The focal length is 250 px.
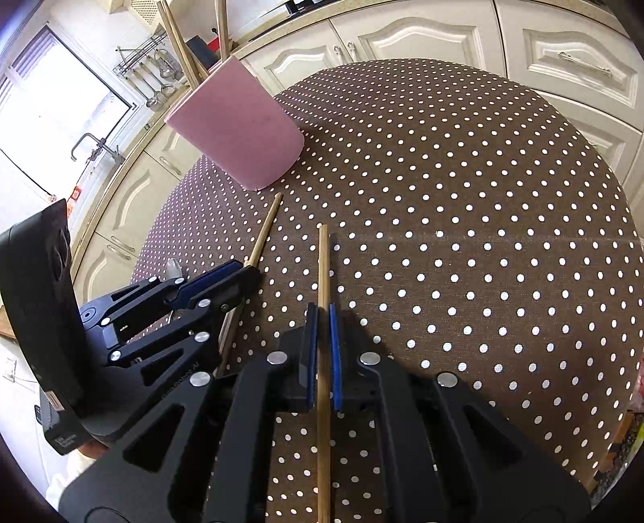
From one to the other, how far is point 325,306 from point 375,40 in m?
0.641

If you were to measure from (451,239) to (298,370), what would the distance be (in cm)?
9.6

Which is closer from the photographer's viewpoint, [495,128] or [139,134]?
[495,128]

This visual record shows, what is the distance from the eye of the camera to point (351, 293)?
0.132m

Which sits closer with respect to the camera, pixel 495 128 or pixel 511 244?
pixel 511 244

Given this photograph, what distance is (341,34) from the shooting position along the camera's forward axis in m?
0.466

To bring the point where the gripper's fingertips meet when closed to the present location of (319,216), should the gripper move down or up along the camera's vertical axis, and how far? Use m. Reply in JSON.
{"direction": "up", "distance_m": 0.058}

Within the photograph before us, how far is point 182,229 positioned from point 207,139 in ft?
0.501

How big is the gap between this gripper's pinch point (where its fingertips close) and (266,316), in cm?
4.5

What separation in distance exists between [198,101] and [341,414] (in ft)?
0.699

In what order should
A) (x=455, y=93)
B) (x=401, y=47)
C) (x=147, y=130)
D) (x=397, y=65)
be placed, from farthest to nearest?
(x=147, y=130), (x=401, y=47), (x=397, y=65), (x=455, y=93)

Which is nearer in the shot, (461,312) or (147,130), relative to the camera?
(461,312)

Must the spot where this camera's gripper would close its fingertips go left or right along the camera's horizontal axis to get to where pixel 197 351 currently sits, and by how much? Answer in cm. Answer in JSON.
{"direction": "left", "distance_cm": 5.0}

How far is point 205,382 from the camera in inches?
2.54

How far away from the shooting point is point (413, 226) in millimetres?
132

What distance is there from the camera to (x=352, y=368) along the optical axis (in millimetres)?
78

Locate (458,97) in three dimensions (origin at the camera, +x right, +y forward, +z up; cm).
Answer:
(11.3, 15.7, 12.6)

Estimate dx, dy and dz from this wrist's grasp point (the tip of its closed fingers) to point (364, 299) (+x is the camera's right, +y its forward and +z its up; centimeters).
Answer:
(2.0, -0.2, 1.0)

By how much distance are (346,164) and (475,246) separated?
113mm

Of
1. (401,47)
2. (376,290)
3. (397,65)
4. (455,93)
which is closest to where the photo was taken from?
(376,290)

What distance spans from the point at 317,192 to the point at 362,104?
11.1 cm

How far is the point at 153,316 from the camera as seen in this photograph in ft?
0.399

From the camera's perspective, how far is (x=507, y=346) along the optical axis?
80mm

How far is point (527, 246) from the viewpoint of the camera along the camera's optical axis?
0.093 meters

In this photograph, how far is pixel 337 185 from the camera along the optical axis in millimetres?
175

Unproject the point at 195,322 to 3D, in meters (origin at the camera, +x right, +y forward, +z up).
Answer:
(-0.057, 0.097, -0.033)

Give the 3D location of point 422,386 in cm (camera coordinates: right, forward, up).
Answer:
(3.2, 6.8, -4.6)
